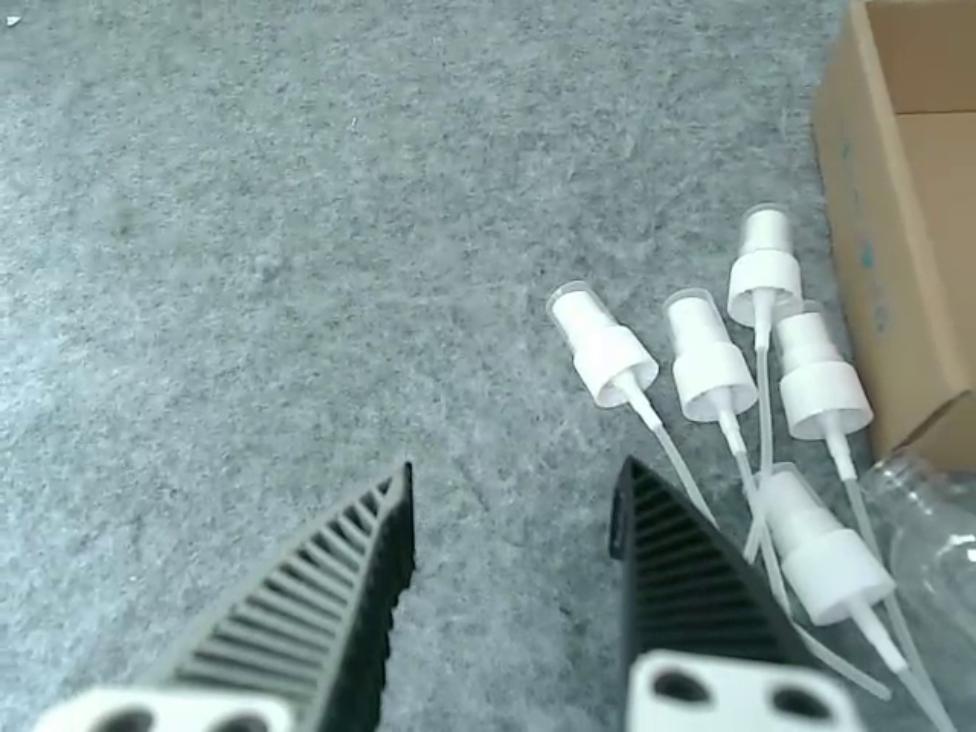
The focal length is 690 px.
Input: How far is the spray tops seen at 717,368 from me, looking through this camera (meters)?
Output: 0.193 meters, roughly.
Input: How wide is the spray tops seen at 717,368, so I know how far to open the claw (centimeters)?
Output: It measures about 1.9 centimeters.
